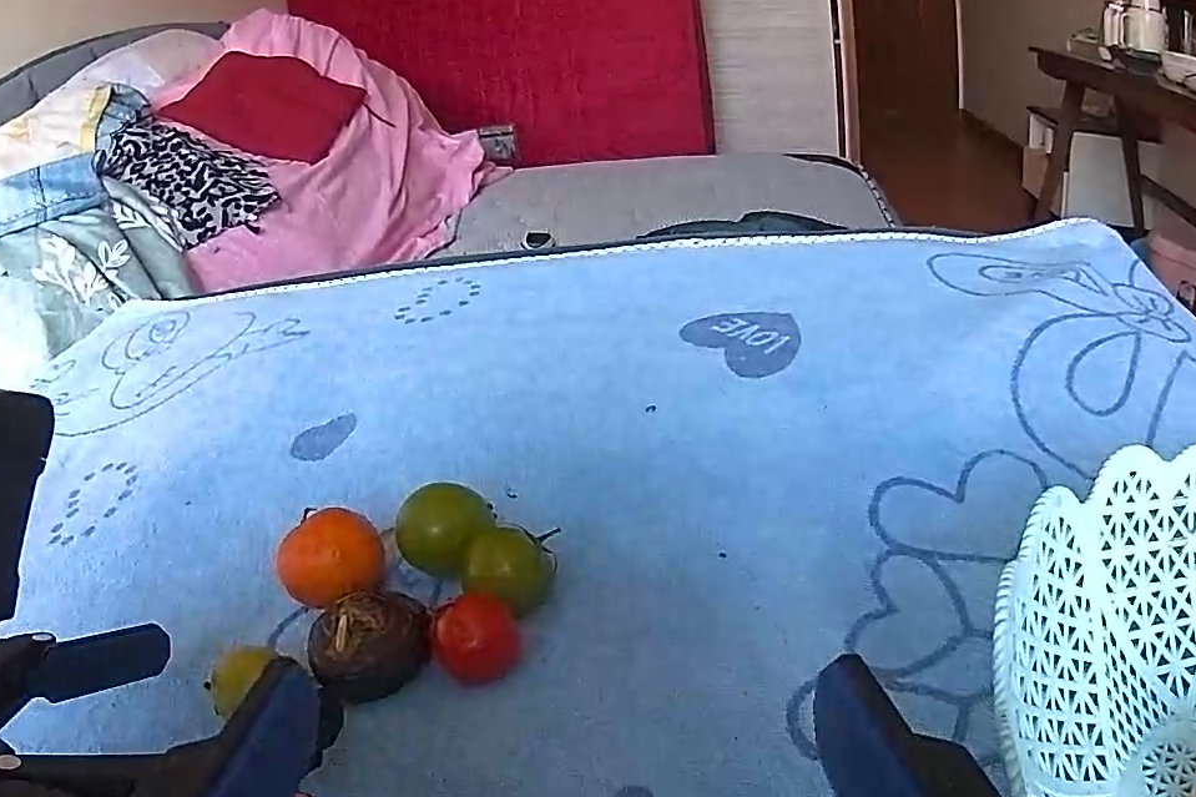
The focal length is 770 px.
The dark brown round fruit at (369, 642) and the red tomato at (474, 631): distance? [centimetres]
3.3

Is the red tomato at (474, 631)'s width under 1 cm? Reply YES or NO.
NO.

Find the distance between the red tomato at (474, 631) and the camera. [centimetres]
22.4

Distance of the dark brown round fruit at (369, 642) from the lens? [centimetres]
22.5

